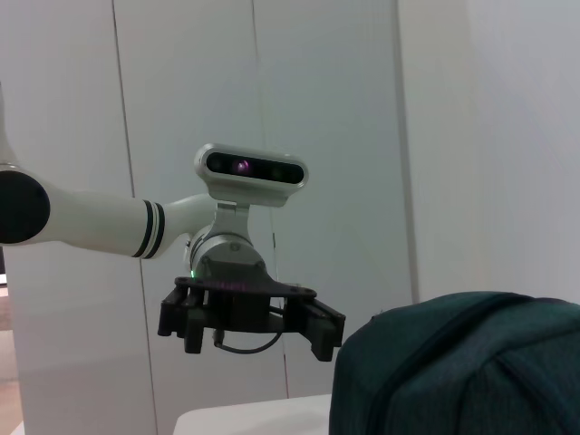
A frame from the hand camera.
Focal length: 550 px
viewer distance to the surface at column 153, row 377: 131.8 cm.
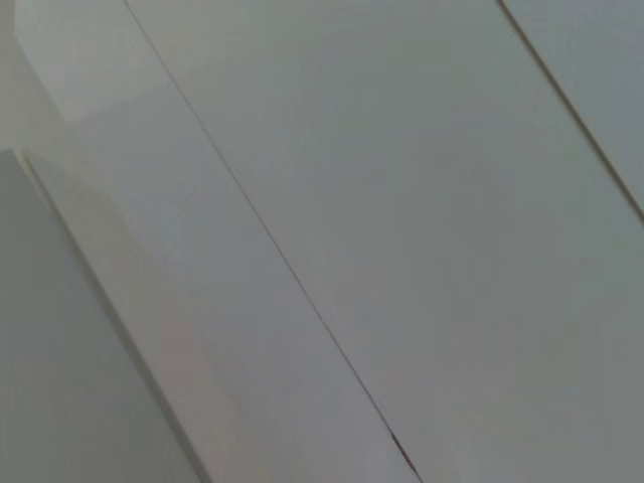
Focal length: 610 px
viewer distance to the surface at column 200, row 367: 94.9 cm.
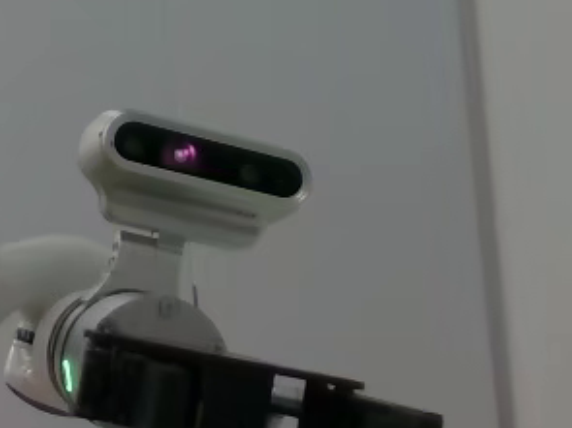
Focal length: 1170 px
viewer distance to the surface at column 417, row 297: 133.3 cm.
